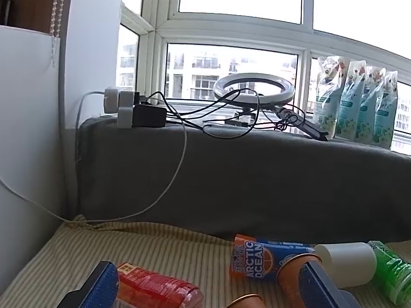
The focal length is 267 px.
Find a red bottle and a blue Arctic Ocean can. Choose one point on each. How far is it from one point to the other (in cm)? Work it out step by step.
Red bottle: pixel (155, 304), depth ≈ 24.0 cm
Blue Arctic Ocean can: pixel (257, 261), depth ≈ 36.5 cm
Difference in the image plane ≈ 12.1 cm
Depth difference = 36.5 - 24.0 = 12.5 cm
Straight-line distance = √(difference in the image plane² + depth difference²) = √(12.1² + 12.5²) = 17.4 cm
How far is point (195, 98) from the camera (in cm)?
124.1
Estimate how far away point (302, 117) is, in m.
0.57
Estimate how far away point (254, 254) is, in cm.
36.8
